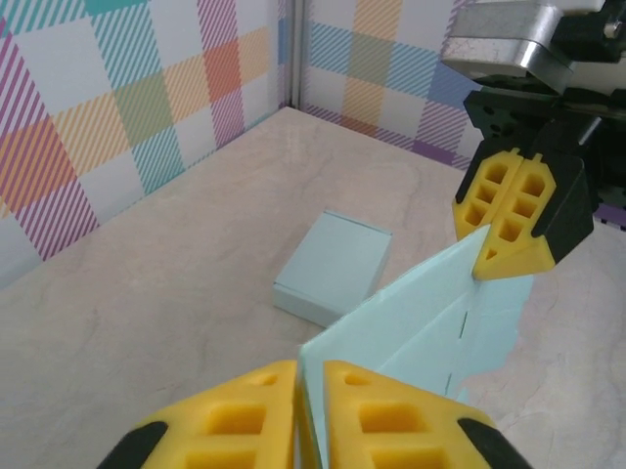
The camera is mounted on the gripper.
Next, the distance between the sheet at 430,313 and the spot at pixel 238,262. Roughly 38.5 cm
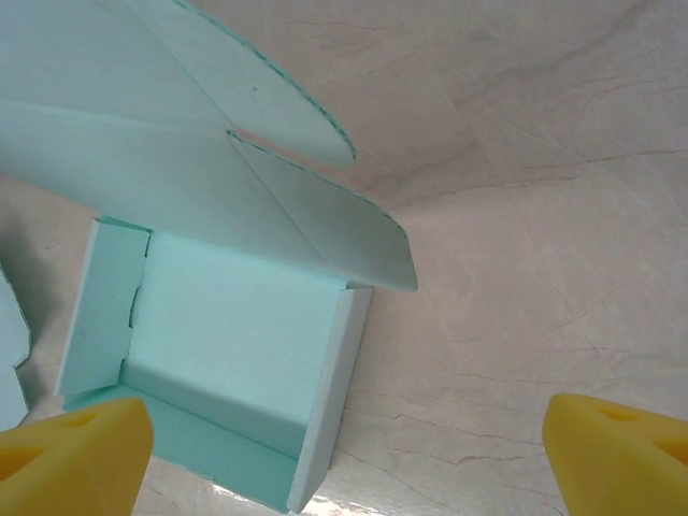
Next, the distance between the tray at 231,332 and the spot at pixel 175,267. Roughly 5.6 cm
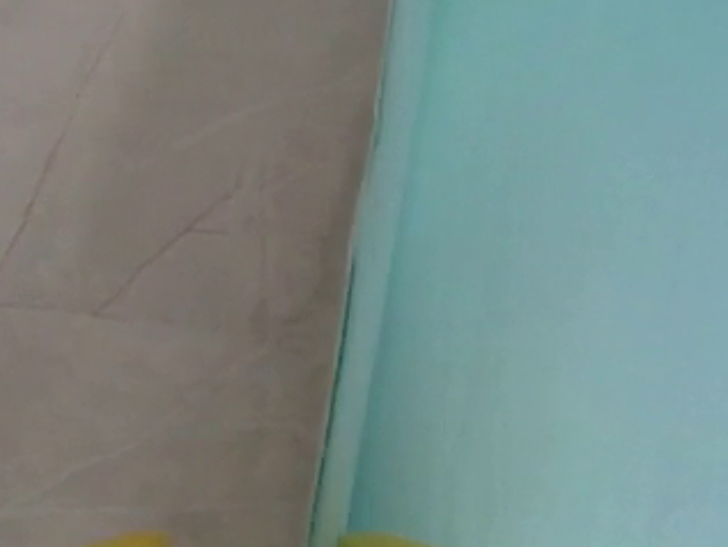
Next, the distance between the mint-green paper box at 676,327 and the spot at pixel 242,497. Roughly 6.0 cm
